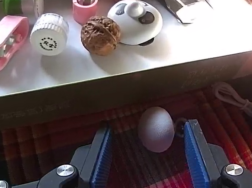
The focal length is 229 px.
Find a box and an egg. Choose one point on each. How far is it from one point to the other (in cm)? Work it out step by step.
Box: pixel (59, 108), depth ≈ 11.9 cm
Egg: pixel (156, 129), depth ≈ 11.7 cm
Offset across the image ≈ 5.4 cm
Depth offset = 11.9 - 11.7 = 0.2 cm
Straight-line distance = sqrt(offset across the image^2 + depth offset^2) = sqrt(5.4^2 + 0.2^2) = 5.4 cm
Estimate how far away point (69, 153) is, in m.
0.120
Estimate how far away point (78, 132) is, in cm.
13.0
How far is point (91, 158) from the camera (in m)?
0.088
